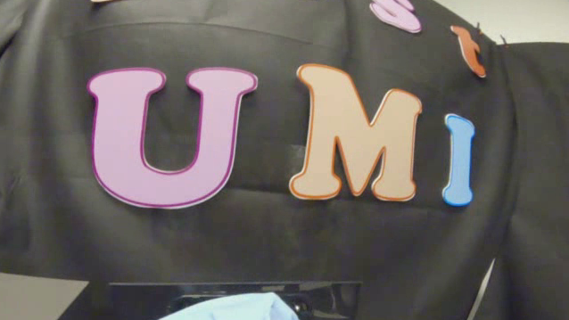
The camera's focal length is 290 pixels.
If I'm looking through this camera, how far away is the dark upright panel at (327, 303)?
36.2 cm.
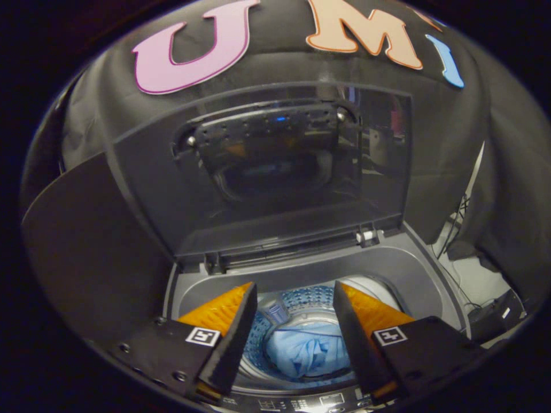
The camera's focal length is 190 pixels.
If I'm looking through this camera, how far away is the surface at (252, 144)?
16.6 cm.
